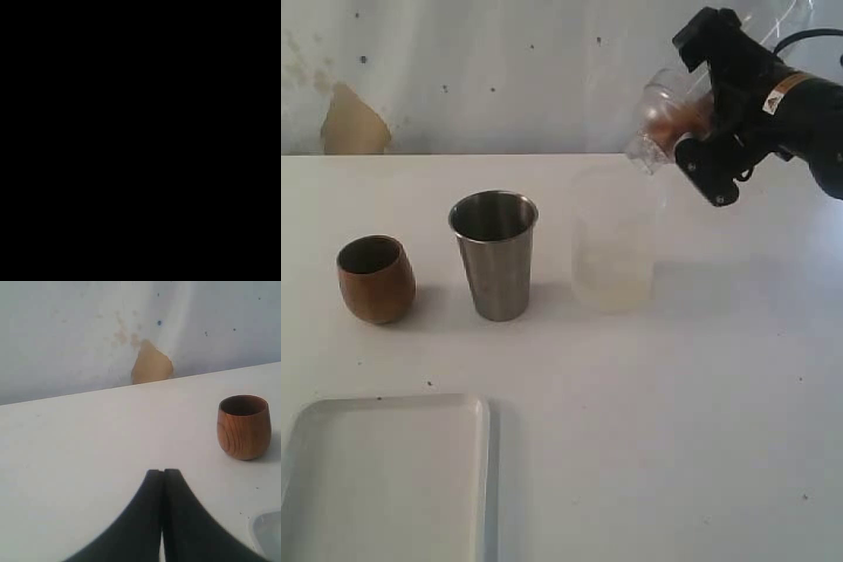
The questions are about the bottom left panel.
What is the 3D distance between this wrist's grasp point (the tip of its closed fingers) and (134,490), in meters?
0.287

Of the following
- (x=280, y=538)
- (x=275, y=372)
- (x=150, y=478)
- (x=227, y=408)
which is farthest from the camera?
(x=275, y=372)

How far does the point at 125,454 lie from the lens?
0.475 metres

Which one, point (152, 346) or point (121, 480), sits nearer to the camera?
point (121, 480)

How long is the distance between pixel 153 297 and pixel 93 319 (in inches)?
5.99

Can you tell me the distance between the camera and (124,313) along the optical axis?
680 millimetres

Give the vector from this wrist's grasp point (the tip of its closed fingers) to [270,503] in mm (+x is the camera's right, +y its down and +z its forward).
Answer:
(144, 70, 217)

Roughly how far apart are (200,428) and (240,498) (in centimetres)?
17.3

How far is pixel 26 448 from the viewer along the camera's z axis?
0.546 metres

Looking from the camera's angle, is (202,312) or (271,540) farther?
(202,312)

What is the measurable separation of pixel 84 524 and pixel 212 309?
0.556 meters

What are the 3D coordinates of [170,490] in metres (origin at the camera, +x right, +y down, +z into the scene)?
(0.010, 0.023, 0.096)

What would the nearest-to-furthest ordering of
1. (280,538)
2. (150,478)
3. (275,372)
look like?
(150,478) → (280,538) → (275,372)

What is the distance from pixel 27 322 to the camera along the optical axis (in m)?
0.689

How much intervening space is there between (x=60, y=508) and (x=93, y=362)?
43.4cm

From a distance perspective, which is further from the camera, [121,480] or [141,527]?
[121,480]

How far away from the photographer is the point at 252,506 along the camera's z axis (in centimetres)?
33.9

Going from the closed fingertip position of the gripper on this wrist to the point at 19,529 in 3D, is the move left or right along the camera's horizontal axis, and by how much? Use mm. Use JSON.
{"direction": "left", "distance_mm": 159}

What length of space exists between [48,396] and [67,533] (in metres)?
0.500

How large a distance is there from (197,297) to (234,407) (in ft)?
1.192

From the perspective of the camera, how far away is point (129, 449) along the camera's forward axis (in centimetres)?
48.6

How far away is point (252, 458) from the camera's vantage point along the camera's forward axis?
40.0 cm

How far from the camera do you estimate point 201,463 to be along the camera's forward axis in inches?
16.59

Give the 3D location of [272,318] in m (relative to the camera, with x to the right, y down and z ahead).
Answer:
(0.324, -0.254, 0.685)

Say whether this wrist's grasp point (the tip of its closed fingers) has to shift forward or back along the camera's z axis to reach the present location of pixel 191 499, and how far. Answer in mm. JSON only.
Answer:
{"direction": "back", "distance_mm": 30}

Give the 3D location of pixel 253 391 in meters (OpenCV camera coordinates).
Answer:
(0.237, -0.062, 0.590)

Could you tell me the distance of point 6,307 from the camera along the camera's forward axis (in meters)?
0.672
